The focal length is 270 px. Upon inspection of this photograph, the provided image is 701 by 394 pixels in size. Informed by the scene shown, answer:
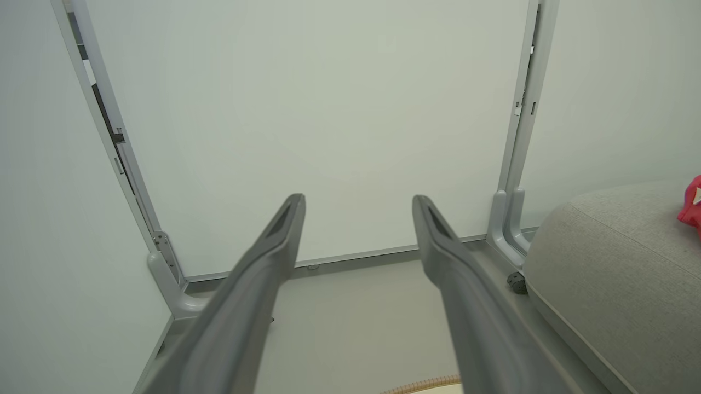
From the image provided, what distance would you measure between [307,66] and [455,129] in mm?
407

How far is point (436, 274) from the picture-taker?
8.5cm

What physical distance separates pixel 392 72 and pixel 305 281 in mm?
636

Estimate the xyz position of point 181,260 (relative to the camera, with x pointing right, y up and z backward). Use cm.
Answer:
(-46.0, -19.2, -71.9)

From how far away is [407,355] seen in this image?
598 mm

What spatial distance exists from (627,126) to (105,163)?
4.443ft

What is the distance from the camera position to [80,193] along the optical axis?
1.330 ft

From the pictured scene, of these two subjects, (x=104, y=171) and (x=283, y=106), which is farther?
(x=283, y=106)

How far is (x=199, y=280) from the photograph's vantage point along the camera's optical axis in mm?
764

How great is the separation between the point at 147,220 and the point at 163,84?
0.333 m

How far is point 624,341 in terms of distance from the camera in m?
0.412

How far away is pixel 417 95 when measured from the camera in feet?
2.146

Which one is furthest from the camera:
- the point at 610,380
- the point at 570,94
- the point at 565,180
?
the point at 565,180

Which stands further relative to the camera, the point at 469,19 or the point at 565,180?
the point at 565,180

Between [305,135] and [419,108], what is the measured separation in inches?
11.41

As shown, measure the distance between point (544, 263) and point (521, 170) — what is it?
32.4cm

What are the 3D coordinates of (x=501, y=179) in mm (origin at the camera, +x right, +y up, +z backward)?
(452, 32, -798)

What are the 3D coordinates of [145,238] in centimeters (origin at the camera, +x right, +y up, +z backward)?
(-43.7, -10.5, -55.8)

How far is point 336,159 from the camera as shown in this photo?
0.683 metres

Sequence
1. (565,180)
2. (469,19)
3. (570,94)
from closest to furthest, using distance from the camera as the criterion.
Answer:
1. (469,19)
2. (570,94)
3. (565,180)

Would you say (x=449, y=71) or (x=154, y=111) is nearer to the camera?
(x=154, y=111)

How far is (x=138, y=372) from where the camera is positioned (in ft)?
1.591

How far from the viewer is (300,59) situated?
0.577 meters
